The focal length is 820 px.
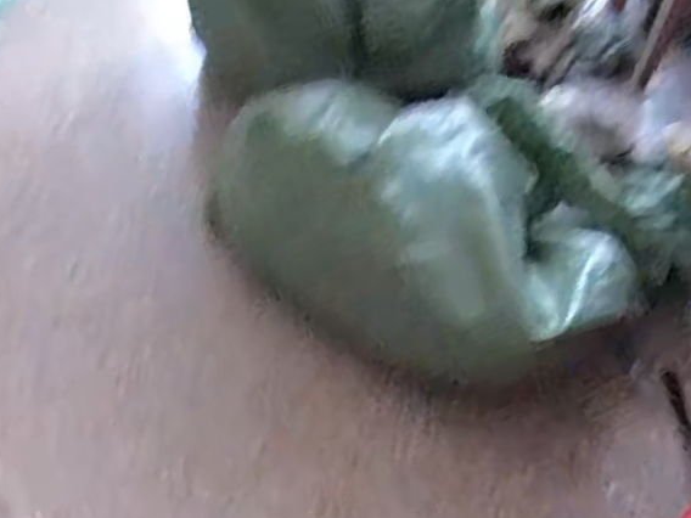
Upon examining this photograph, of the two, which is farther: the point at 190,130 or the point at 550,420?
the point at 190,130

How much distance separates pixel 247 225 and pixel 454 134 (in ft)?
1.172

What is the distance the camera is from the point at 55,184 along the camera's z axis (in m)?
1.453

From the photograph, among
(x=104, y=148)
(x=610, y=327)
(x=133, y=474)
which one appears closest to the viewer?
(x=133, y=474)

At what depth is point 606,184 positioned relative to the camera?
1255mm

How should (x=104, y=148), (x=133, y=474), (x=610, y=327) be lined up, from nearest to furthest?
1. (x=133, y=474)
2. (x=610, y=327)
3. (x=104, y=148)

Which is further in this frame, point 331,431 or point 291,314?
point 291,314

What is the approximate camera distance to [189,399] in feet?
3.741

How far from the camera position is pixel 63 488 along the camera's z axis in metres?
1.034

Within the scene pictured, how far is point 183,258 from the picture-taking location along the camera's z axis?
1312 mm

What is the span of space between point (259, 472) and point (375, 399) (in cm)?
19.0

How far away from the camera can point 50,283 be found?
1.275m

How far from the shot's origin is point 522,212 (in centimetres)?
124.6

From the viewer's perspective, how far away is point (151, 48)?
70.84 inches

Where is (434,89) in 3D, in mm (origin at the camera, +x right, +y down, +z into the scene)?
(142, -269, 1302)

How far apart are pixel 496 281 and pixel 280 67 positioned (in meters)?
0.600

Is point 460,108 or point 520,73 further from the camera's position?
point 520,73

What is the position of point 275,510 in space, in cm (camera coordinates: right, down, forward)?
(-8.8, 31.6, 102.2)

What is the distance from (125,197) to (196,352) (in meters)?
0.371

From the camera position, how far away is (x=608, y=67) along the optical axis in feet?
6.046

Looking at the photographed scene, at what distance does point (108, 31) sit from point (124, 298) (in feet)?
2.615

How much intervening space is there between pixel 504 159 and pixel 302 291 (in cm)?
37.5

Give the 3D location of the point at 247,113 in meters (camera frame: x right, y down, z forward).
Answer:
(-0.152, -0.225, 1.274)
